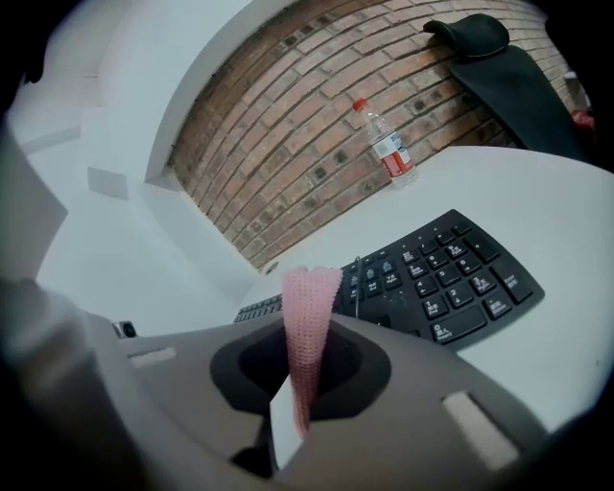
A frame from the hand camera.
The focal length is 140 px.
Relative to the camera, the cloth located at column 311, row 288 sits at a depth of 7.2 cm.
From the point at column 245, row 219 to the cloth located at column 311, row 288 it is 56.2 cm.
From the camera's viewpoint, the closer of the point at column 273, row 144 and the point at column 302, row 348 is the point at column 302, row 348.
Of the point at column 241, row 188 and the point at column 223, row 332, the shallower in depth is the point at column 223, row 332.
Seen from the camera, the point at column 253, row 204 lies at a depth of 52.0 cm.
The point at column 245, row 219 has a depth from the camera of 55.9 cm.
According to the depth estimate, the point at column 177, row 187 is 53.4 cm from the camera.
